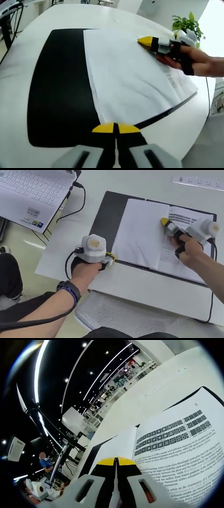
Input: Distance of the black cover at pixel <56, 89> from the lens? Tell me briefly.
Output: 5.1 inches, roughly.
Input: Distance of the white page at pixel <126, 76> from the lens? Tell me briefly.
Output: 7.1 inches, roughly.
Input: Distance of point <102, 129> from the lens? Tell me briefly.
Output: 3.7 inches, roughly.
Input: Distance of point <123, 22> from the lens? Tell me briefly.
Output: 17.2 inches, roughly.
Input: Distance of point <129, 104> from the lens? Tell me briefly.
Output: 5.8 inches, roughly.
